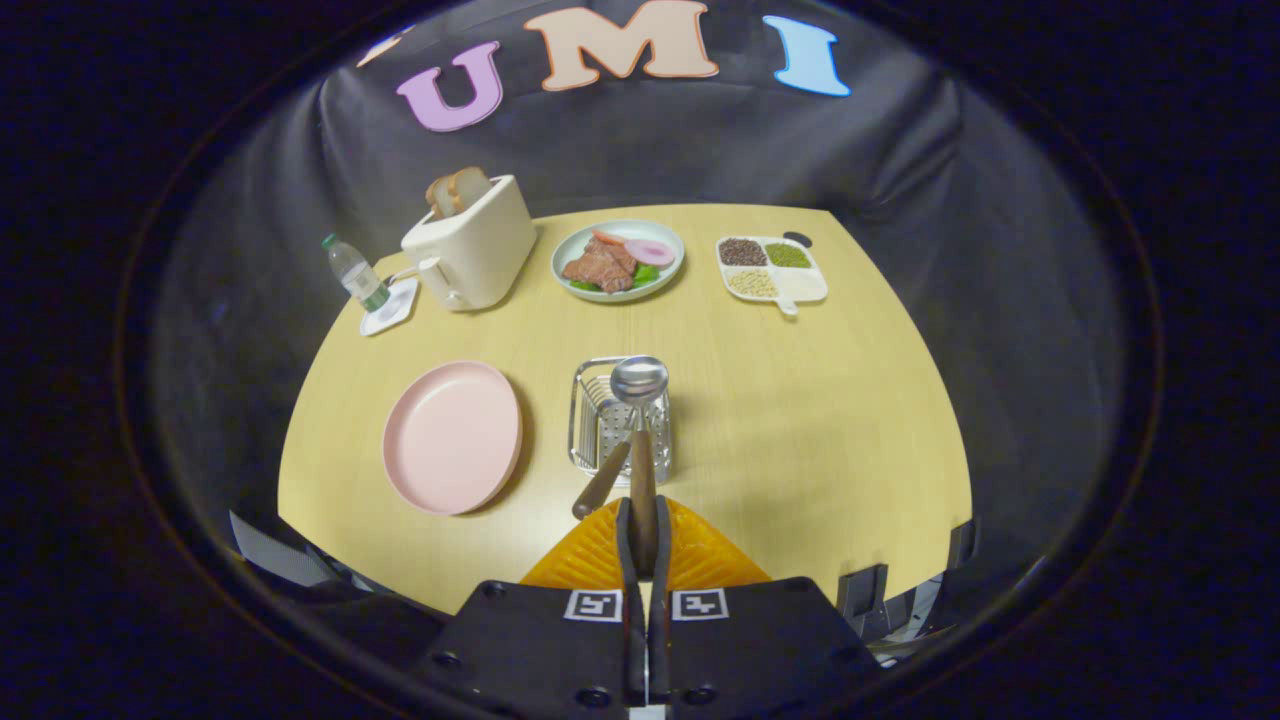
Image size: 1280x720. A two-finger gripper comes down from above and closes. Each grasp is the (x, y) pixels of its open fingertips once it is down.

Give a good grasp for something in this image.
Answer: [[486, 422], [540, 428]]

